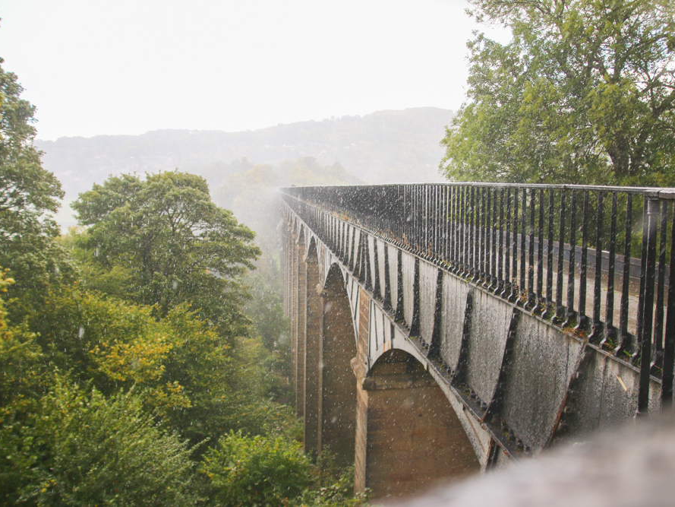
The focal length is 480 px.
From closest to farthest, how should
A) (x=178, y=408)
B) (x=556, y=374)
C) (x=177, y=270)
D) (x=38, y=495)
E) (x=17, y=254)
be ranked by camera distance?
(x=556, y=374) → (x=38, y=495) → (x=17, y=254) → (x=178, y=408) → (x=177, y=270)

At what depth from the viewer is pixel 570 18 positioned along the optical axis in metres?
12.8

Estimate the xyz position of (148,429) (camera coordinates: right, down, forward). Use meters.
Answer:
(-4.21, 3.91, 10.92)

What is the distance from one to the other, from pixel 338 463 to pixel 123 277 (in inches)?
449

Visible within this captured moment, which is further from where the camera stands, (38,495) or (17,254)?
(17,254)

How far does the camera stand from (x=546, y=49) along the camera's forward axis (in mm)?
14345

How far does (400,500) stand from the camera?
9.61 metres

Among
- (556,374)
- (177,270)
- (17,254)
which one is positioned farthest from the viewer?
(177,270)

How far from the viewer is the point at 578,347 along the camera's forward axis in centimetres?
292

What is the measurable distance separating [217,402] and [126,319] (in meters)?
4.25

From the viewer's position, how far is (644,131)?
39.4 ft

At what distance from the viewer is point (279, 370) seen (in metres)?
37.6

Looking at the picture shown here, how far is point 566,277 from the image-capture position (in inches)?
171

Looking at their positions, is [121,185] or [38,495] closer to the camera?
[38,495]

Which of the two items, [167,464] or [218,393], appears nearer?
[167,464]

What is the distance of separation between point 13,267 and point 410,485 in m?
11.5

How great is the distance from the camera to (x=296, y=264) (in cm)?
2848

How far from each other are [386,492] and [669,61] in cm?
1287

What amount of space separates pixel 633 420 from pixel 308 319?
22260 mm

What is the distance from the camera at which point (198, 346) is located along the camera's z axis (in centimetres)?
1766

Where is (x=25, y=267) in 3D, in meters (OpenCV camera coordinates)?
(-8.28, 0.37, 13.12)

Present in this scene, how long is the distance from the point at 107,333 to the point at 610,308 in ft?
48.4

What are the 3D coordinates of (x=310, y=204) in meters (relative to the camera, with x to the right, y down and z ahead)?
(-1.12, -2.06, 20.62)
